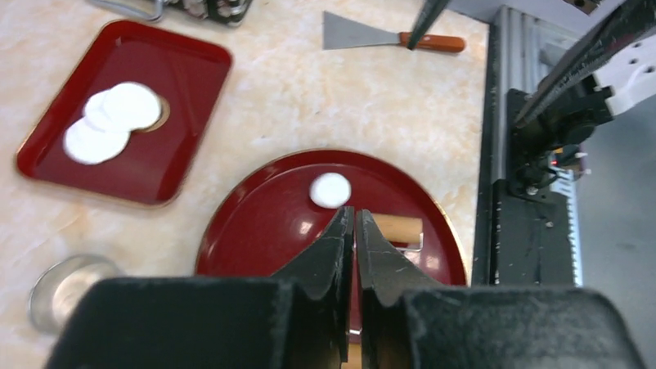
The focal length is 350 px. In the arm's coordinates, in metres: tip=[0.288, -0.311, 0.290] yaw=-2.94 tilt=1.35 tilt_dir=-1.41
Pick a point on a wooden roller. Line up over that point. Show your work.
Wooden roller: at (401, 229)
Spot straight below the gripper: (304, 301)
Error right in the image ≈ 0.104 m
Error up in the image ≈ 0.078 m
Image right, in the arm's axes = (cos(yaw), sin(yaw)) = (cos(-2.94), sin(-2.94)) = (-0.980, -0.200)
Image up, in the arm's axes = (-sin(yaw), cos(yaw)) = (0.200, -0.980)
Move = error right × image right + error up × image up = 0.104 × (-0.980, -0.200) + 0.078 × (0.200, -0.980) = (-0.086, -0.097) m
Target = tip + move = (0.288, -0.311) + (-0.086, -0.097) = (0.202, -0.408) m
Distance to move = √((-0.086)² + (-0.097)²) = 0.130 m
Lined up before moving (within 0.02 m)? 0.130 ≥ 0.02, so no
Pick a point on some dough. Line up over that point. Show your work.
Dough: at (330, 188)
Spot straight below the gripper: (304, 301)
Error right in the image ≈ 0.022 m
Error up in the image ≈ 0.126 m
Image right, in the arm's axes = (cos(yaw), sin(yaw)) = (cos(-2.94), sin(-2.94)) = (-0.980, -0.200)
Image up, in the arm's axes = (-sin(yaw), cos(yaw)) = (0.200, -0.980)
Move = error right × image right + error up × image up = 0.022 × (-0.980, -0.200) + 0.126 × (0.200, -0.980) = (0.004, -0.128) m
Target = tip + move = (0.288, -0.311) + (0.004, -0.128) = (0.292, -0.439) m
Distance to move = √(0.004² + (-0.128)²) = 0.128 m
Lined up before moving (within 0.02 m)? 0.128 ≥ 0.02, so no
